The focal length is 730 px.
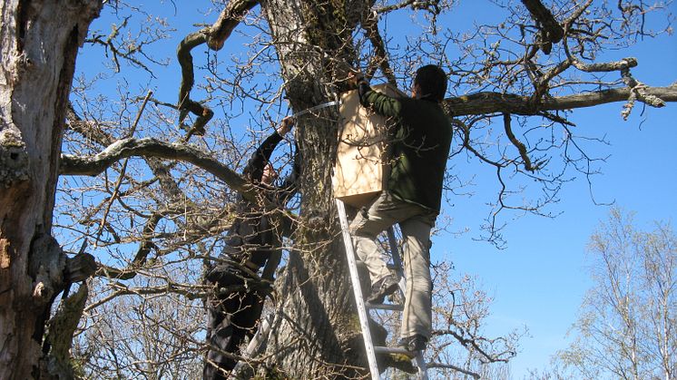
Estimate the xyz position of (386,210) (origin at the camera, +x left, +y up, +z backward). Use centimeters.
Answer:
(-32, -14, -491)

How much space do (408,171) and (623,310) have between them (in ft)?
64.8

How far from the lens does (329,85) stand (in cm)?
531

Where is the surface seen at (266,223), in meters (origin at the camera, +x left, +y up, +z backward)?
(0.56, -0.26, -5.66)

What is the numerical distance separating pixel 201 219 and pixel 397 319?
3.72 meters

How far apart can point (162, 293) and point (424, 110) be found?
2423 millimetres

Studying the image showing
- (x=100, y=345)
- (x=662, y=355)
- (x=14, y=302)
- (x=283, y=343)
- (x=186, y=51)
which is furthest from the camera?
(x=662, y=355)

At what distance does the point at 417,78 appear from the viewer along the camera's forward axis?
5320mm

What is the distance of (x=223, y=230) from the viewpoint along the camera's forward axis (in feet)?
19.1

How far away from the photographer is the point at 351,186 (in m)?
5.07

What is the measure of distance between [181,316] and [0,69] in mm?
4677

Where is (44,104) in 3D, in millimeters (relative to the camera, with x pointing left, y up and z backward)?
(1114, 324, -2764)

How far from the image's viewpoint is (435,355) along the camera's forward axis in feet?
24.5

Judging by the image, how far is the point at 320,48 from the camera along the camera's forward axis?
5070 millimetres

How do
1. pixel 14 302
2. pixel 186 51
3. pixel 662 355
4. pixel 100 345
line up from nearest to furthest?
1. pixel 14 302
2. pixel 100 345
3. pixel 186 51
4. pixel 662 355

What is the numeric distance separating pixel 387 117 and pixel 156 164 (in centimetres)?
265

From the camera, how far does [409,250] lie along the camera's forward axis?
4.88m

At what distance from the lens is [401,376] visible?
10570 mm

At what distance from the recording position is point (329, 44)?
5414mm

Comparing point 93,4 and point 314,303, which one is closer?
point 93,4

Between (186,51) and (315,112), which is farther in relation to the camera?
(186,51)

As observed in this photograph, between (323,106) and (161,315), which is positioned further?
(161,315)

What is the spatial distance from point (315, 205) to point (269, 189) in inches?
18.4
